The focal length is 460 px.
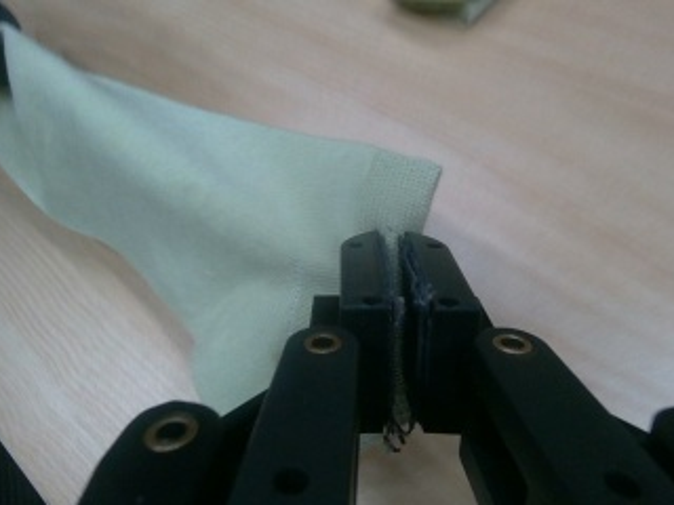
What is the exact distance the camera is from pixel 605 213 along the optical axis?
0.543 feet

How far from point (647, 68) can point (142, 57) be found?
0.238 metres

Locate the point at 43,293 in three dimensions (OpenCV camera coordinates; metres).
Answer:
(-0.112, 0.016, 0.175)

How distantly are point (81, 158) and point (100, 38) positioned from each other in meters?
0.122

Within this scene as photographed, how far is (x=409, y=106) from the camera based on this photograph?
0.199 meters

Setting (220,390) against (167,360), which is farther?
(167,360)

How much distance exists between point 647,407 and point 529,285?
1.94 inches

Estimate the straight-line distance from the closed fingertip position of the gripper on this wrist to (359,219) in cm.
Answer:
2.1

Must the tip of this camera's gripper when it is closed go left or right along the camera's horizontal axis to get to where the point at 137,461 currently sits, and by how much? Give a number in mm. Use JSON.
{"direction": "left", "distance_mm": 34}

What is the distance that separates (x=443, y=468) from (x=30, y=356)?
146 millimetres

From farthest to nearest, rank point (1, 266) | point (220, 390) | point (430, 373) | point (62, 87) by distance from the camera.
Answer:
point (1, 266) > point (62, 87) > point (220, 390) > point (430, 373)

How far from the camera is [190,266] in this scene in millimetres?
155

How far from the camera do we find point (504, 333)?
2.95 inches

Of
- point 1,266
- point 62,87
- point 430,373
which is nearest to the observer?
point 430,373

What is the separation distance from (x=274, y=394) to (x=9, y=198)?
0.196 m

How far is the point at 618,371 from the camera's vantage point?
0.460ft

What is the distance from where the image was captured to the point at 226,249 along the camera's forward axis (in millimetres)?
142

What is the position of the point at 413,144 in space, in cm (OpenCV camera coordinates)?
(3.2, -4.5, 18.9)

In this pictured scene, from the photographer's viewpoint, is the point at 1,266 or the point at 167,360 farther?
the point at 1,266

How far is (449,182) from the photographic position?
0.179m

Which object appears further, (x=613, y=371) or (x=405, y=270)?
(x=613, y=371)

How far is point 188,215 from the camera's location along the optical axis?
0.488 feet

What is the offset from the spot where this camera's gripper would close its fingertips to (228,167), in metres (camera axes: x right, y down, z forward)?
(-0.046, -0.034, 0.038)

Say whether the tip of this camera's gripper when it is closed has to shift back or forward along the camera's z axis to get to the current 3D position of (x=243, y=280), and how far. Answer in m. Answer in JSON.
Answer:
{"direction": "forward", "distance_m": 0.031}

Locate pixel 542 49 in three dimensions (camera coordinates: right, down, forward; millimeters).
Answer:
(94, -93, 206)

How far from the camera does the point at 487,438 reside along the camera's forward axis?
0.070 m

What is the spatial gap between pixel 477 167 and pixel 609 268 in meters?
0.060
